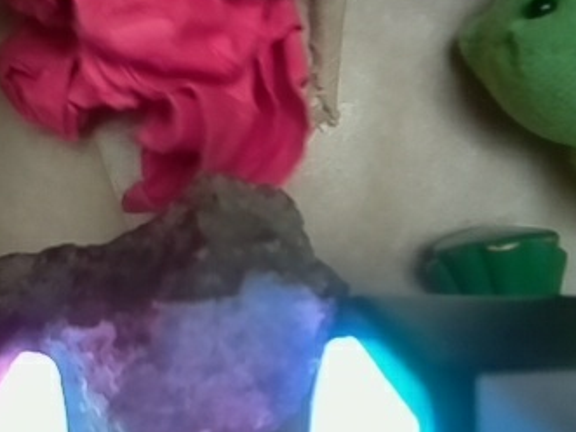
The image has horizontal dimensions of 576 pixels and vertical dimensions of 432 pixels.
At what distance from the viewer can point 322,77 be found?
0.119m

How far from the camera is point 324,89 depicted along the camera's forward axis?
0.391 ft

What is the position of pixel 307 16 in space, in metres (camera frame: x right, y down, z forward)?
(0.005, -0.040, 0.117)

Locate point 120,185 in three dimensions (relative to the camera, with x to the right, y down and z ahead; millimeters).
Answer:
(-33, -6, 113)

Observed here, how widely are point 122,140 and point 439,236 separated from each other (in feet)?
0.221

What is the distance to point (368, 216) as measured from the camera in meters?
0.124

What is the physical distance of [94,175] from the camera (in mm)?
113

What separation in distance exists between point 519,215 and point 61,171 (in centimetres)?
9.4

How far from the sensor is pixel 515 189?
0.415 ft

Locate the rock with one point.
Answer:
(171, 333)

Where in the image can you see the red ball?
[154, 11]

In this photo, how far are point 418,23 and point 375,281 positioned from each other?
54mm

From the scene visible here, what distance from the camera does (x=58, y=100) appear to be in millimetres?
106

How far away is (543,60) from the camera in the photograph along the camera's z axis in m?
0.104

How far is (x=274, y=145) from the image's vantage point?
4.38 inches
